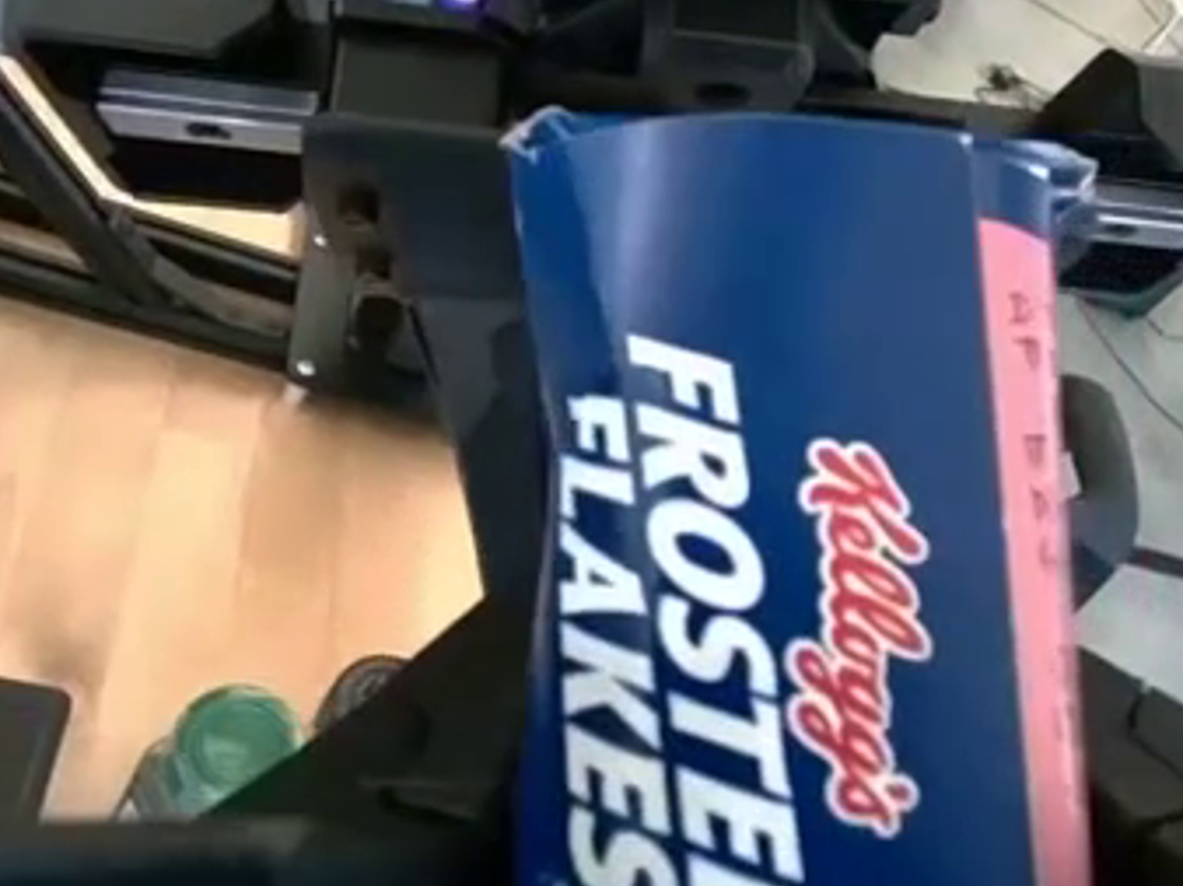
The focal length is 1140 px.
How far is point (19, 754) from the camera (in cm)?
36.6
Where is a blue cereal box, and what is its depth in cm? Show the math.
Pixel: (782, 583)
Edges: (544, 577), (1069, 571)
Size in the image = √((1069 − 544)² + (577 − 571)²) = 525 px
Actual size ≈ 3.0 cm
Depth = focal length × actual size / size in the image = 1140 × 3.0 / 525 = 6.5 cm
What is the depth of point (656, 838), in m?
0.063
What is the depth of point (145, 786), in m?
0.391
